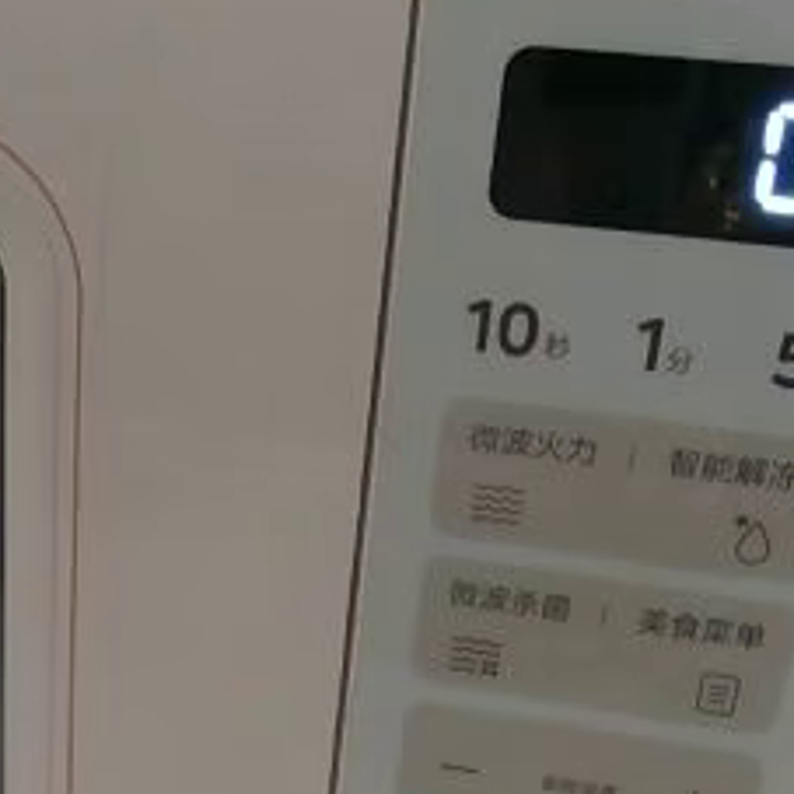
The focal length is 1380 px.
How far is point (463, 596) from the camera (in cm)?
22.4
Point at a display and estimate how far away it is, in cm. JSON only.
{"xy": [718, 148], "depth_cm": 19.1}
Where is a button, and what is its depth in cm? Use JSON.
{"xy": [620, 487], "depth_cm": 21.1}
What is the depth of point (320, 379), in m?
0.217
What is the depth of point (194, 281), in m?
0.216
